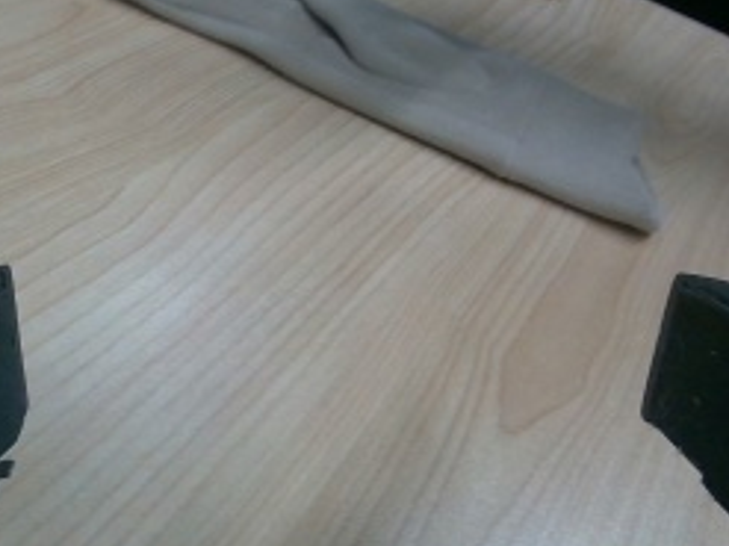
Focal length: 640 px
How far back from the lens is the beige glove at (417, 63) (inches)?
10.6 inches, roughly.
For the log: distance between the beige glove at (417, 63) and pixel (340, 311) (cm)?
Somewhere around 13.3 centimetres.
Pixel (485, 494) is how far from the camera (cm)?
Approximately 15.8 centimetres.
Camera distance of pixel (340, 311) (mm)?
Somewhere near 183 millimetres.
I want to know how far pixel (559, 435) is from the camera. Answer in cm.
Pixel (559, 435) sits about 17.7 centimetres away.
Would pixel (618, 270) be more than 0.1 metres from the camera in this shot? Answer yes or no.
yes
